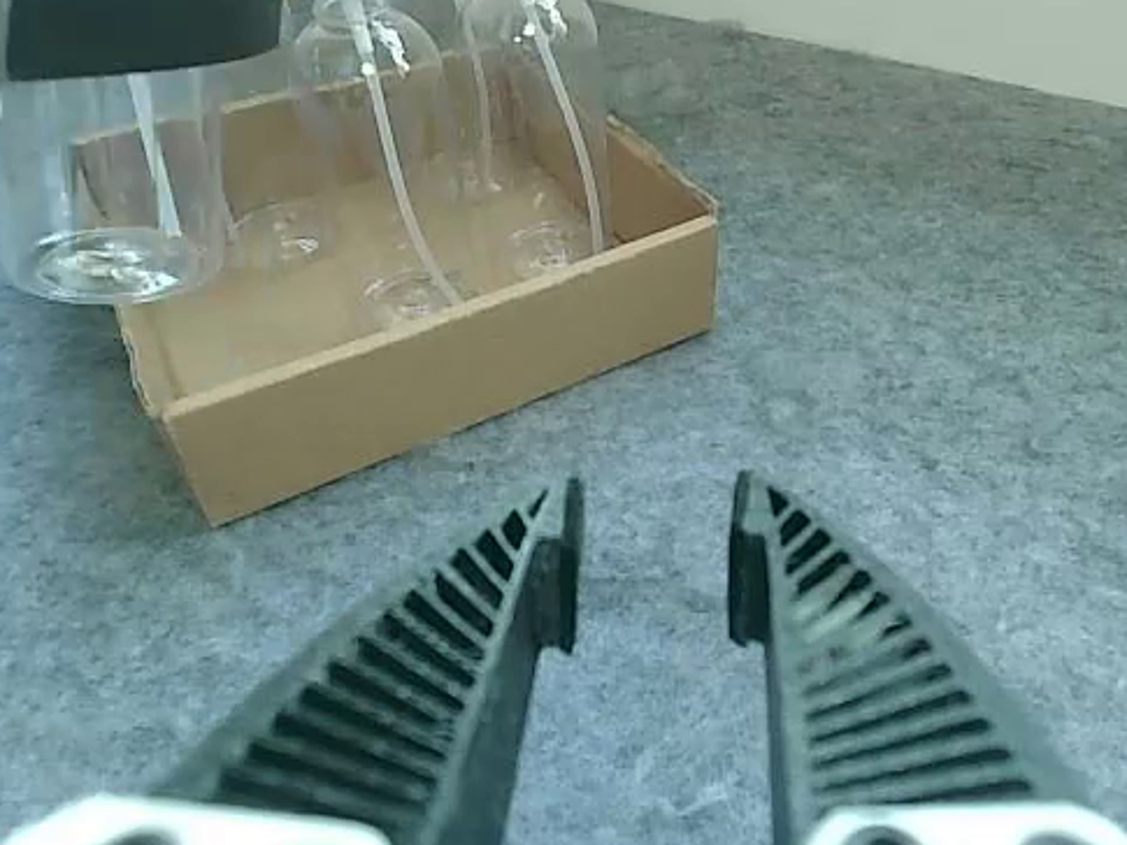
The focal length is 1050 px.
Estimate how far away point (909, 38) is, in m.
0.457
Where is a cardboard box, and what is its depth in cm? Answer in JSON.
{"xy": [321, 395], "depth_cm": 25.5}
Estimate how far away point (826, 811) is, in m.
0.078
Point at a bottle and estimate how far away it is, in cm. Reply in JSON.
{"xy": [528, 19], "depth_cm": 28.8}
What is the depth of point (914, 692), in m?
0.090
